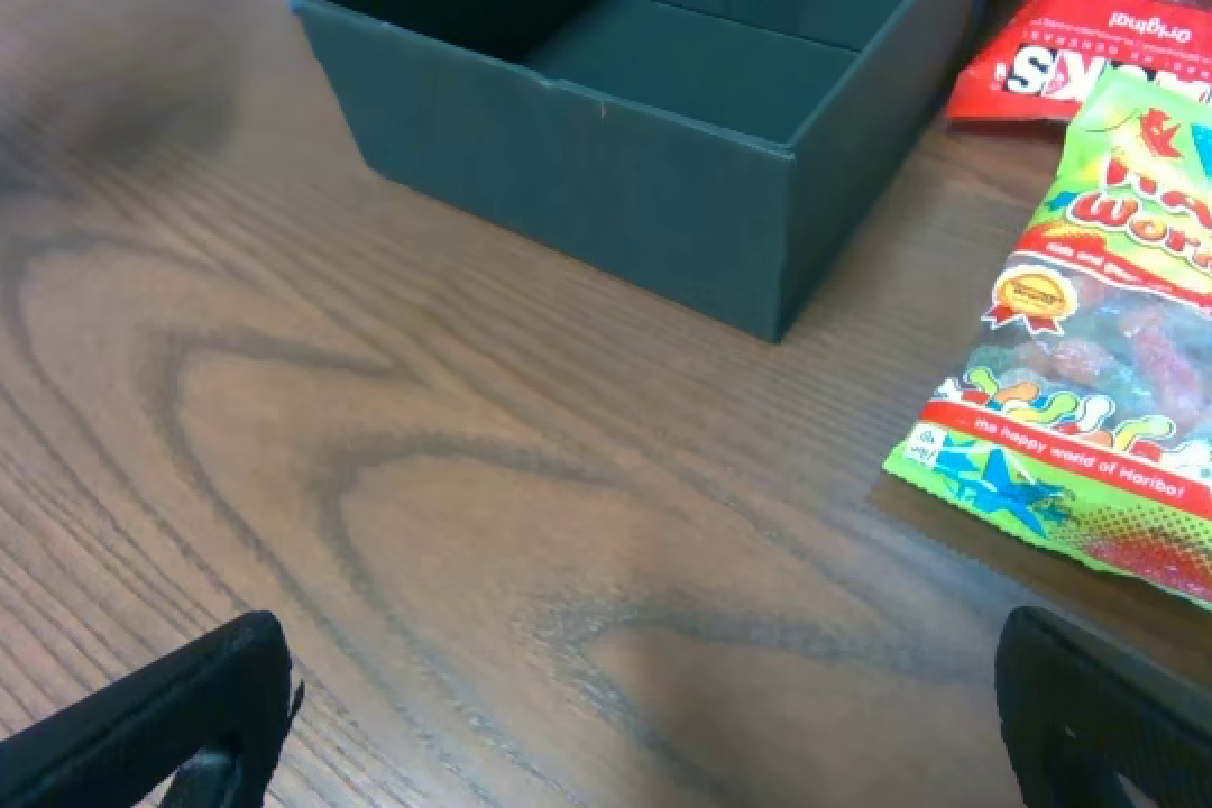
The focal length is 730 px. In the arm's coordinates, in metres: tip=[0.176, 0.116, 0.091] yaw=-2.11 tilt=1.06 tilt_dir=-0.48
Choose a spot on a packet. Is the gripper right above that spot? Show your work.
Packet: at (1134, 434)
Spot straight below the gripper: (672, 791)
Offset right in the picture ≈ 0.130 m
Offset up in the picture ≈ 0.083 m
Picture right, in the arm's axes = (cos(yaw), sin(yaw)) = (cos(-2.11), sin(-2.11)) = (-0.513, -0.858)
Picture up, in the arm's axes = (-sin(yaw), cos(yaw)) = (0.858, -0.513)
Move = offset right × picture right + offset up × picture up = 0.130 × (-0.513, -0.858) + 0.083 × (0.858, -0.513) = (0.005, -0.154) m
New position = tip + move = (0.176, 0.116) + (0.005, -0.154) = (0.181, -0.038) m
Distance to move = √(0.005² + (-0.154)²) = 0.154 m
Lined up (within 0.02 m)? 0.154 ≥ 0.02, so no
